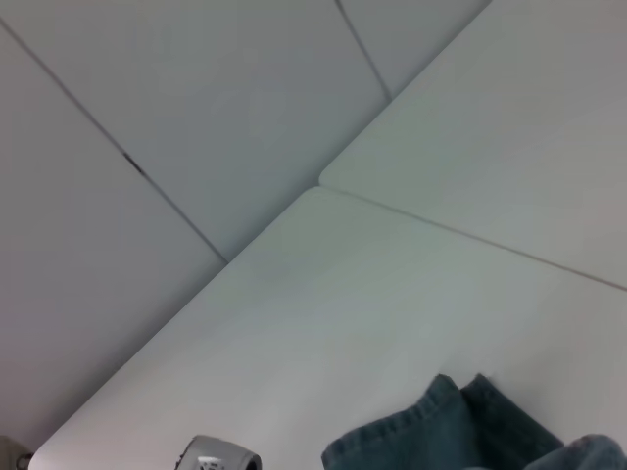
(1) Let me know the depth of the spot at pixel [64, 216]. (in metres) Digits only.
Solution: 0.782
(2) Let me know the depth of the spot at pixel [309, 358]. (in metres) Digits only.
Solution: 0.679
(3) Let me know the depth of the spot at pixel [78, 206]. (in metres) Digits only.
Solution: 0.787
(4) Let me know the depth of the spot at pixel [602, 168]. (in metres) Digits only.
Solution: 0.642
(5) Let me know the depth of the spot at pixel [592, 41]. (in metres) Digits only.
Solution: 0.814
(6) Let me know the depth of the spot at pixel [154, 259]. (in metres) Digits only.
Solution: 0.868
